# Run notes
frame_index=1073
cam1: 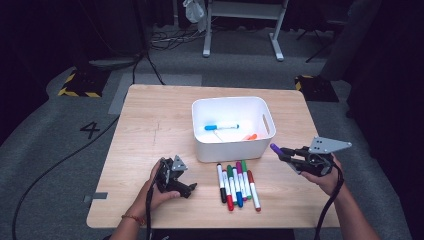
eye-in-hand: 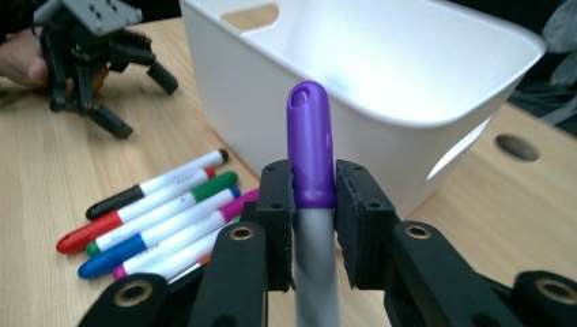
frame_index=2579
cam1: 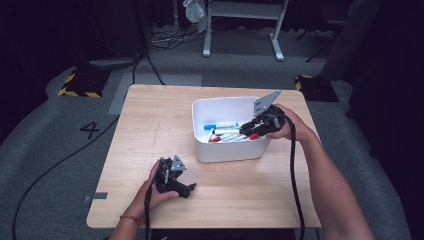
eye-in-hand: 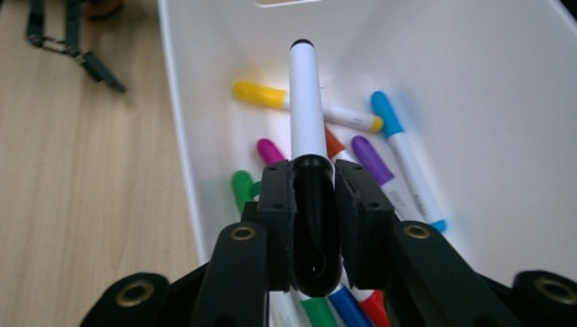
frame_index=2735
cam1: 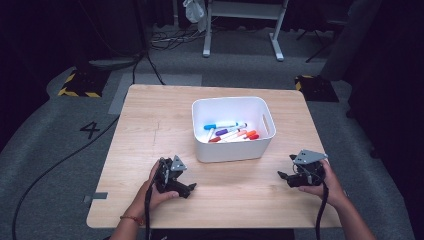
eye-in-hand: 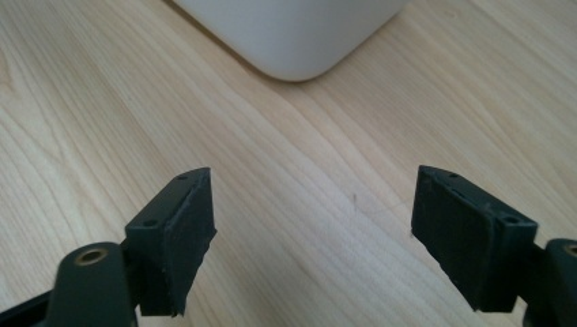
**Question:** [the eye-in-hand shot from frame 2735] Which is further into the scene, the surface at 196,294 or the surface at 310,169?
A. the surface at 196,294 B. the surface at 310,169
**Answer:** B

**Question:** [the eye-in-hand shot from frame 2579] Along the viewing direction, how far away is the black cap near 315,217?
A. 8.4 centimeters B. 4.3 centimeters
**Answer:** A

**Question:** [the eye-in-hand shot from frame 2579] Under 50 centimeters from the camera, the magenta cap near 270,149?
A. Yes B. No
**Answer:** A

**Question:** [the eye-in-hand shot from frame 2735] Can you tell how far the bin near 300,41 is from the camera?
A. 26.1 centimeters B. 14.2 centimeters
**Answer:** B

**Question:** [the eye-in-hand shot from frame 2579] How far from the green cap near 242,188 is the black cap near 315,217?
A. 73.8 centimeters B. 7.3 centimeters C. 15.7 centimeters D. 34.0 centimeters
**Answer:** C

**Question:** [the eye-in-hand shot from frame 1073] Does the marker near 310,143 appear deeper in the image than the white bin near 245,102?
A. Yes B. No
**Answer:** B

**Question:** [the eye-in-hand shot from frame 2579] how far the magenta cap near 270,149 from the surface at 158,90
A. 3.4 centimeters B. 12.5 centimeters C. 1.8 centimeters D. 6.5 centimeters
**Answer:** B

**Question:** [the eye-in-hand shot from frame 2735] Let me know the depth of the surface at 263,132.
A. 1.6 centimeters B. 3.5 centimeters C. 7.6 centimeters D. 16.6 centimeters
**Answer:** D

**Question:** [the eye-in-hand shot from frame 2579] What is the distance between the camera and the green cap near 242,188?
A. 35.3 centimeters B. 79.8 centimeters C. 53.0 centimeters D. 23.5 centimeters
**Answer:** D

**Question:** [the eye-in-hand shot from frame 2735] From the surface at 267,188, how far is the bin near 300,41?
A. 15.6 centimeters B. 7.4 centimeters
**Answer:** B

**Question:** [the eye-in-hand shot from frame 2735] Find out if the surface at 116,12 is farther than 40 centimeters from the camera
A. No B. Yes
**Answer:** A

